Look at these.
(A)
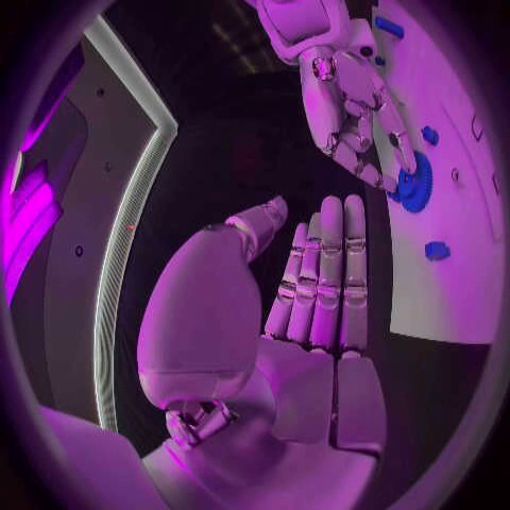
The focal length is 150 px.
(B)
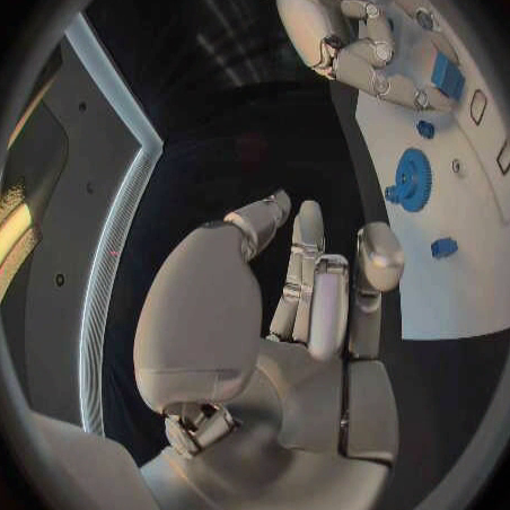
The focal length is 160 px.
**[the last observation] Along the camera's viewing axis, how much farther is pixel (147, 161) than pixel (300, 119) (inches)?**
15.2in

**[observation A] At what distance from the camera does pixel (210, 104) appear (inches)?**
40.6in

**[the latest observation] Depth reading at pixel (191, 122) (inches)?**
45.2in

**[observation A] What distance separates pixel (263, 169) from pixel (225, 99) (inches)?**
33.8in

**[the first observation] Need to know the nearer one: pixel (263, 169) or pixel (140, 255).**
pixel (263, 169)

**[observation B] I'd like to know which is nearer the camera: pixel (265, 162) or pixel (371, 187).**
pixel (371, 187)

